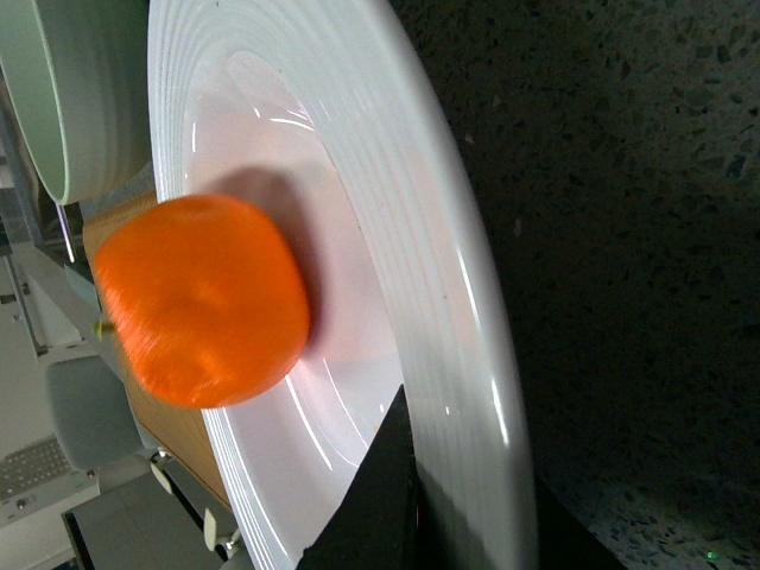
width of the orange in scene - 54 mm.
nearest pick (the orange, the plate) - The plate.
